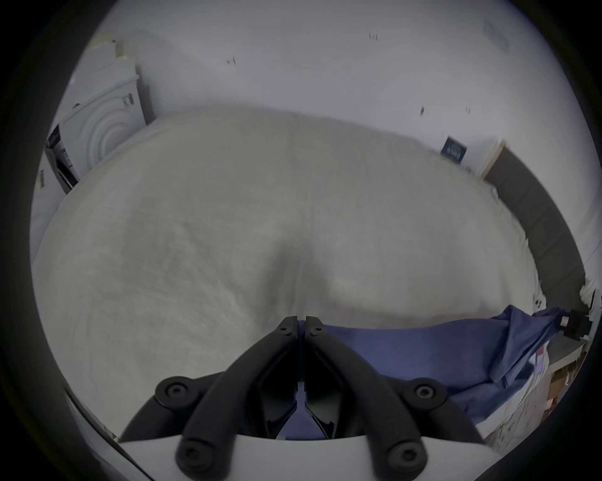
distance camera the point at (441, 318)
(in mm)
about 215 millimetres
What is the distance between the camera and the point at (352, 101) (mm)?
about 662 millimetres
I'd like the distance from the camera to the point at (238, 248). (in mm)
about 236 millimetres
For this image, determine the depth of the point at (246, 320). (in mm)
about 187 millimetres
